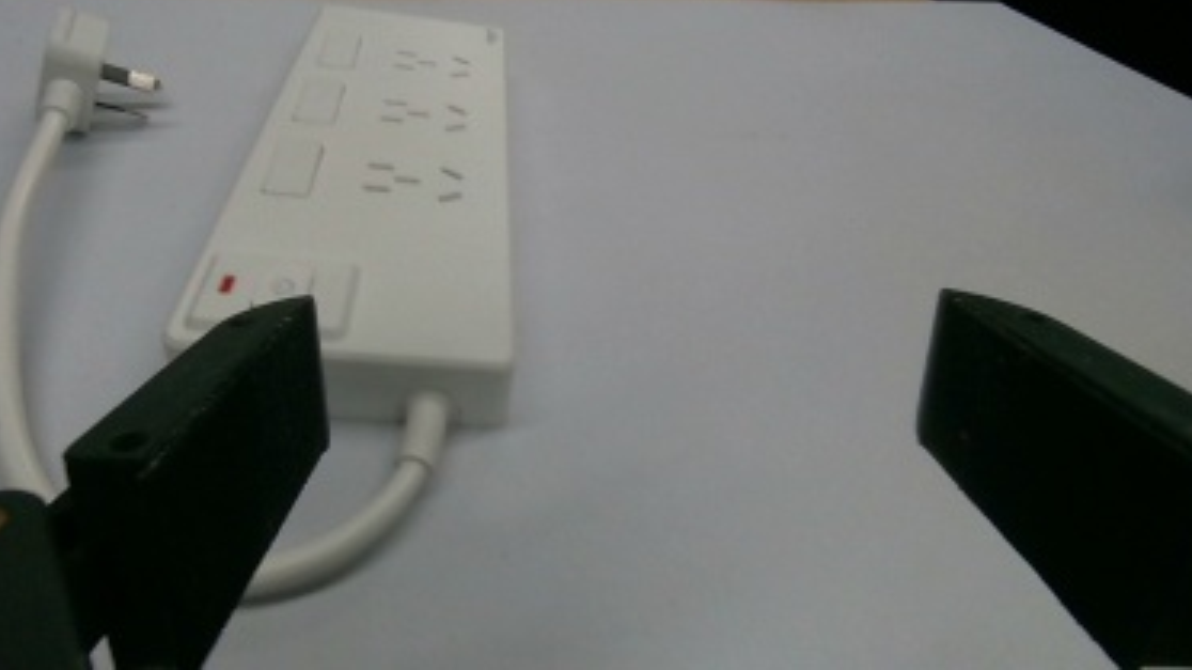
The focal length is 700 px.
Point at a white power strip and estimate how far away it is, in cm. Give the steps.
Pixel: (366, 216)
Endpoints: (231, 196), (508, 235)
Size in pixels = sqrt((508 - 231)^2 + (235 - 196)^2) = 280 px
True size: about 8.4 cm
Distance = focal length * true size / size in pixels = 700 * 8.4 / 280 = 21.0 cm
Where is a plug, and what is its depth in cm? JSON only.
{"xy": [78, 40], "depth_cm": 24.1}
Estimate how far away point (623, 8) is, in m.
0.455
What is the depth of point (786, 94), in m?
0.396
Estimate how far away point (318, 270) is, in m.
0.190
